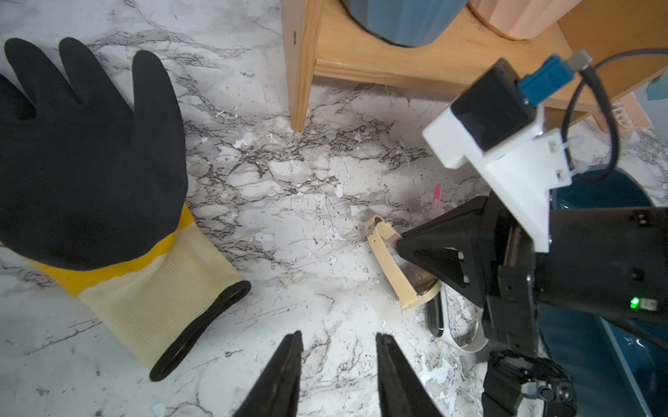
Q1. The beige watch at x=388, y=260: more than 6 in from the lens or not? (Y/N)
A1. Y

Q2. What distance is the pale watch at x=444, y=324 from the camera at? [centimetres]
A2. 19.8 cm

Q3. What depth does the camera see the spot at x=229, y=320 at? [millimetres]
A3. 173 mm

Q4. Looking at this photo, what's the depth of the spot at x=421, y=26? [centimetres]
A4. 17.7 cm

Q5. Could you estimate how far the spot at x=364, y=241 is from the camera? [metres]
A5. 0.221 m

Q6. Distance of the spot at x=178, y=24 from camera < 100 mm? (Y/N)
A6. N

